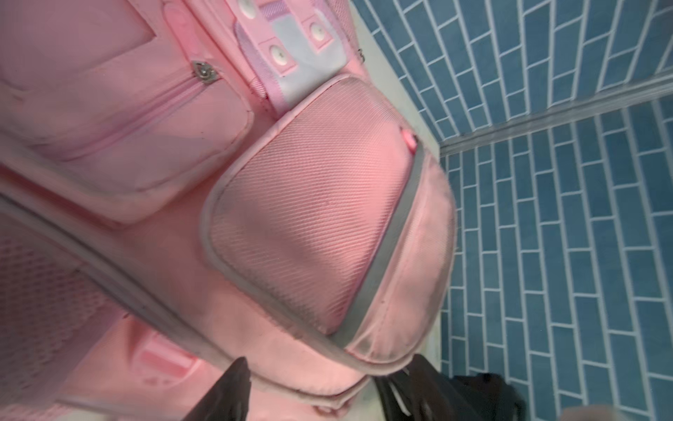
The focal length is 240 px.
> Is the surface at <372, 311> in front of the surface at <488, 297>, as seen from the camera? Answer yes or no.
Yes
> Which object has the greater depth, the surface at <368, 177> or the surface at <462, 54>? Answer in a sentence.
Between the surface at <368, 177> and the surface at <462, 54>, the more distant from the lens is the surface at <462, 54>.
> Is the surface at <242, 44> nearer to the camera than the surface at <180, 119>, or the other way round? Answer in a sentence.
Looking at the surface at <180, 119> and the surface at <242, 44>, what sits nearer the lens is the surface at <180, 119>.
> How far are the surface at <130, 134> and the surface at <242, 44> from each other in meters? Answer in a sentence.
A string stretched from the surface at <130, 134> to the surface at <242, 44> would measure 0.10 metres.
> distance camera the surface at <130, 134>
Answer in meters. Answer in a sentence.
The camera is separated from the surface at <130, 134> by 0.12 metres.
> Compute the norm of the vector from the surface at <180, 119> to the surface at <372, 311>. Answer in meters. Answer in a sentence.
A string stretched from the surface at <180, 119> to the surface at <372, 311> would measure 0.15 metres.
